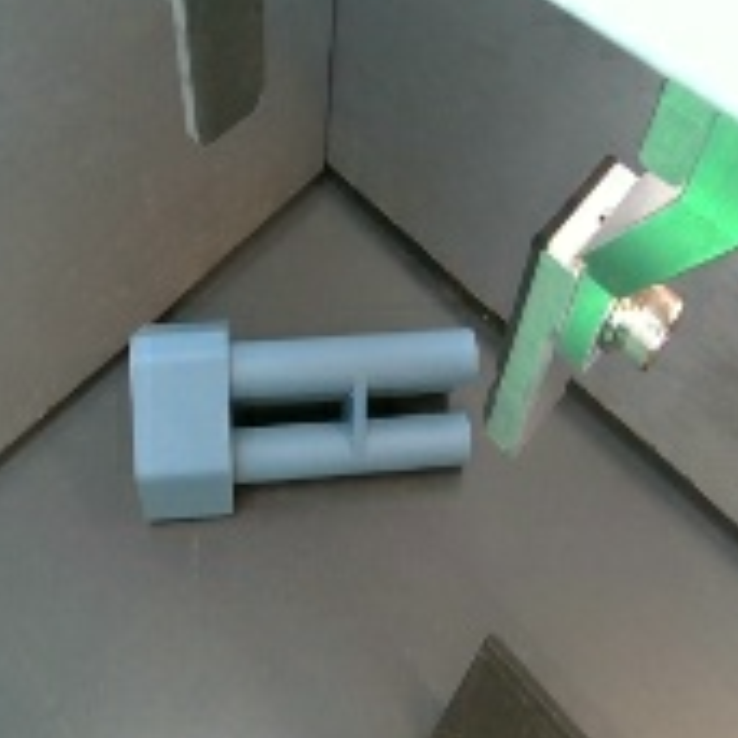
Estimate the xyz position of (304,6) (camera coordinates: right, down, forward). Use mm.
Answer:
(-38, -158, 392)

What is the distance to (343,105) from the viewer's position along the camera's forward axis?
0.403 meters

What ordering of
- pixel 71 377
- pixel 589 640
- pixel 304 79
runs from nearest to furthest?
pixel 589 640, pixel 71 377, pixel 304 79

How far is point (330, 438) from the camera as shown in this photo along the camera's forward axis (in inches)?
11.99

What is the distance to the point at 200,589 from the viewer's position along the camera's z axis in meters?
0.291

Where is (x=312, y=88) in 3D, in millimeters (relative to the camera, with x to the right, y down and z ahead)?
(-33, -124, 397)

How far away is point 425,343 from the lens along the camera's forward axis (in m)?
0.301

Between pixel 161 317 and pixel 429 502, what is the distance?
159 millimetres

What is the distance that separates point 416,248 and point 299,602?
17.2 cm

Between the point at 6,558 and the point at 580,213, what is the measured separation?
0.276 m

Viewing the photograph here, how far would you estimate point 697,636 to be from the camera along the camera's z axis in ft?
0.980

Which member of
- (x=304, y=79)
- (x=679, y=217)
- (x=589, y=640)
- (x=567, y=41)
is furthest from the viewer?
(x=304, y=79)

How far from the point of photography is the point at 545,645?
292mm

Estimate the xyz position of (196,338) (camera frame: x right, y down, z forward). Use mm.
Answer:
(-72, -9, 278)

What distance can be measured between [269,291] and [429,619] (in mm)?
159

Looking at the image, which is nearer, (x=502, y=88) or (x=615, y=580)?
(x=615, y=580)

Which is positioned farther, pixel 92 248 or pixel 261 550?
pixel 92 248

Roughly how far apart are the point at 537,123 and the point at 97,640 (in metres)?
0.281

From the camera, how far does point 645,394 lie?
1.082ft

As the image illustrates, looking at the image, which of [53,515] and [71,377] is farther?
[71,377]

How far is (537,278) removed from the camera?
0.117 metres

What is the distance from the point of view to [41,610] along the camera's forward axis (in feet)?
0.920

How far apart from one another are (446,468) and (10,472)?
0.686ft
